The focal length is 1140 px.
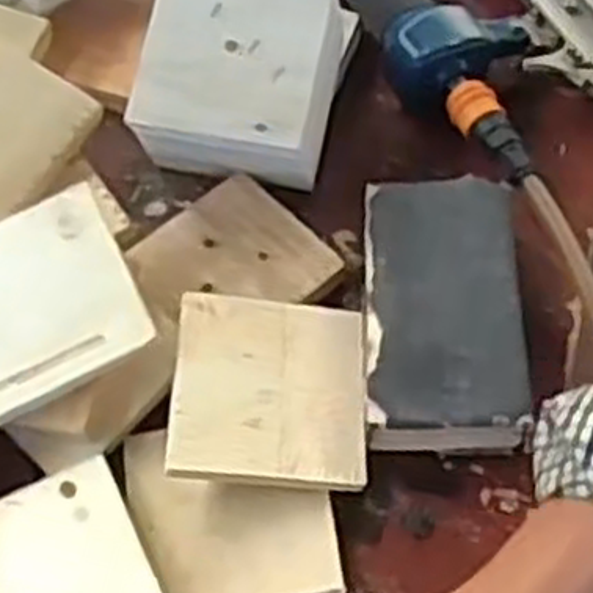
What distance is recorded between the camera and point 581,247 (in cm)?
59.2

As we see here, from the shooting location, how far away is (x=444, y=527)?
1.718ft

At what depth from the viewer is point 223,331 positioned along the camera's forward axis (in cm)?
54.3

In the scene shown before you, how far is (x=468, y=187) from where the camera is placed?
583 mm

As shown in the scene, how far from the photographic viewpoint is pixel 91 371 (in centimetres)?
52.2

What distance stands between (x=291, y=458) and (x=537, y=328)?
0.512 feet

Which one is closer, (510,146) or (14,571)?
(14,571)

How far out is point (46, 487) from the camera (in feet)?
1.69

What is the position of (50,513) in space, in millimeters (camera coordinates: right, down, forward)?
(-107, 94, 509)

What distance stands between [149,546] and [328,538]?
3.10 inches

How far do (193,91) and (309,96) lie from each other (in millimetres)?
58

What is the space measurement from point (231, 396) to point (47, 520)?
0.10 metres

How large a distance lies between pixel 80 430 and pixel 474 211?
0.22m

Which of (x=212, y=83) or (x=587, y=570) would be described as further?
(x=212, y=83)

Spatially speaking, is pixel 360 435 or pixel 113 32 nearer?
pixel 360 435

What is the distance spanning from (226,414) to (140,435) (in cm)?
5.0

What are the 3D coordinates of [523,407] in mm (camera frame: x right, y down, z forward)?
(101, 49, 510)

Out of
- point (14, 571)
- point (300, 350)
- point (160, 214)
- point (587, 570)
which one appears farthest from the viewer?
point (160, 214)

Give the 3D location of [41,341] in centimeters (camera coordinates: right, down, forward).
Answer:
(-11.7, 2.0, 52.9)

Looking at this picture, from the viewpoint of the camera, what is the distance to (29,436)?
0.53 m

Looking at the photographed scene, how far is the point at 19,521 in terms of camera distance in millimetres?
507

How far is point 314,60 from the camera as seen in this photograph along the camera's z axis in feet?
1.83

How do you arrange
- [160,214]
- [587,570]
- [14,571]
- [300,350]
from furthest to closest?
[160,214], [300,350], [14,571], [587,570]
